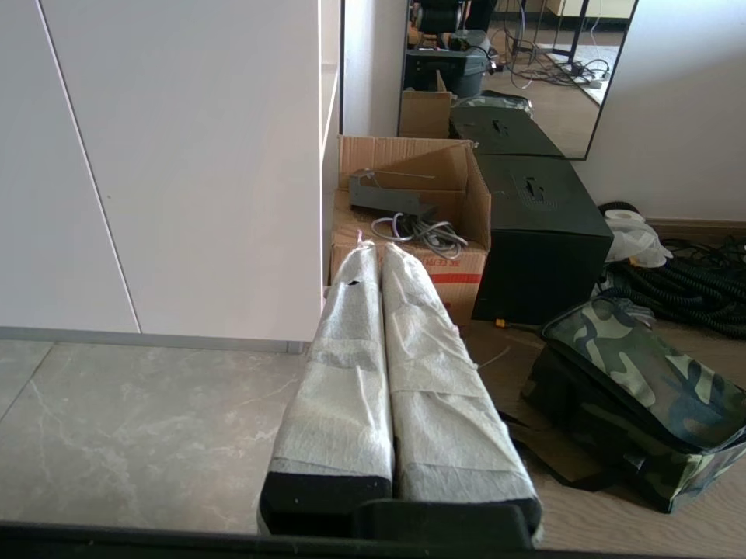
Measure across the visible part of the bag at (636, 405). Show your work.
Actual size ~ 28.6 cm
Edges: (583, 488), (674, 349)
Size in pixels = sqrt((674 - 583)**2 + (488 - 349)**2) = 166 px
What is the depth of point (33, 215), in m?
0.820
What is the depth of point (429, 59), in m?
1.183
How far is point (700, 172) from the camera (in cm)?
133.1
